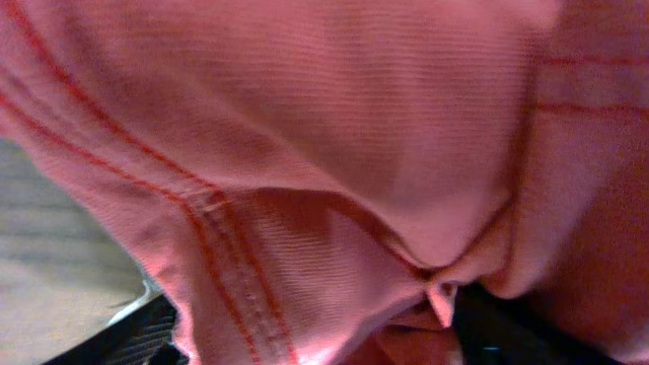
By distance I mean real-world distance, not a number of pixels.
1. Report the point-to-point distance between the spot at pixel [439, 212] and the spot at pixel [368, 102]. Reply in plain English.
About 3.1 centimetres.
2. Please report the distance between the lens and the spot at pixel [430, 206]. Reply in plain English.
I'd say 7.4 centimetres.
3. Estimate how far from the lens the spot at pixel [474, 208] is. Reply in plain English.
About 7.5 centimetres.
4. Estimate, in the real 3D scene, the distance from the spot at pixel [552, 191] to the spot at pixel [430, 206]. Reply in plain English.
Just about 2.4 centimetres.
